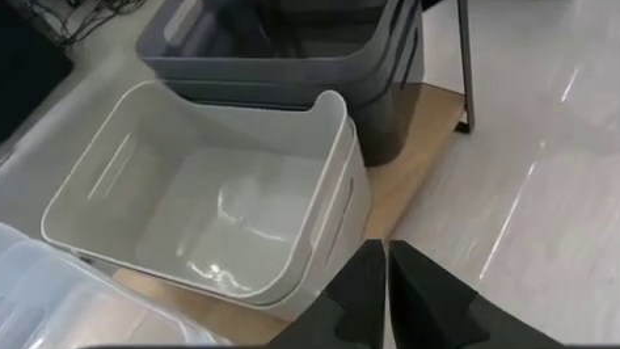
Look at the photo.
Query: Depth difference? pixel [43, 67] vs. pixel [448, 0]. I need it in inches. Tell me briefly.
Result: 73 inches.
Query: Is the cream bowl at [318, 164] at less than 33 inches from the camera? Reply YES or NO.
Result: No cream bowl in view, so I can't say.
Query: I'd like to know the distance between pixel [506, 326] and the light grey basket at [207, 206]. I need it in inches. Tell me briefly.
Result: Close to 13 inches.
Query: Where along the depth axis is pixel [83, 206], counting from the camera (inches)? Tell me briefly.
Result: About 13 inches from the camera.
